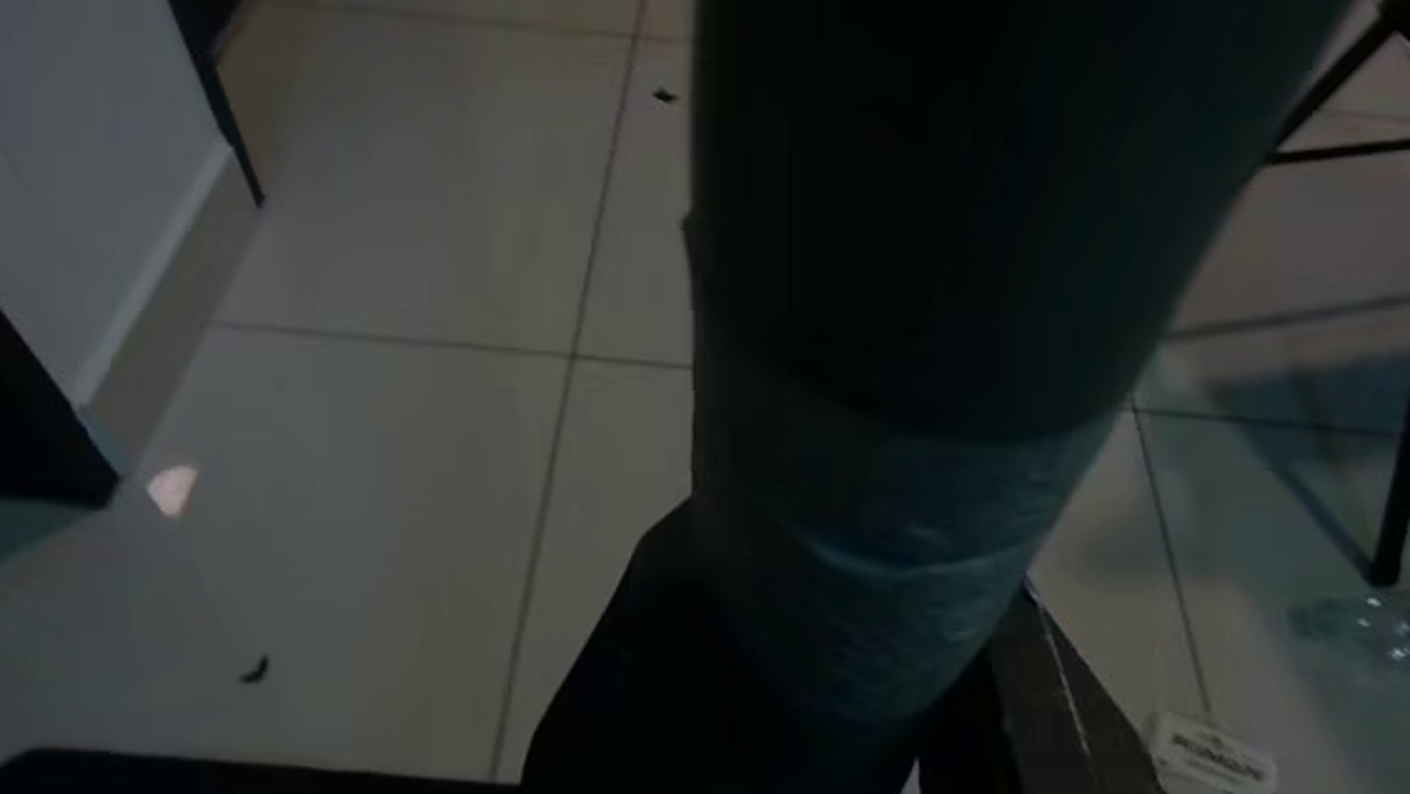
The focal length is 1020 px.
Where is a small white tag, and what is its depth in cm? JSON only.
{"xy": [1188, 750], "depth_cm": 77.5}
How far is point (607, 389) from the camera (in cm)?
90.5
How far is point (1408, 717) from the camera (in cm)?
81.4
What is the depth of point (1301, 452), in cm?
96.6
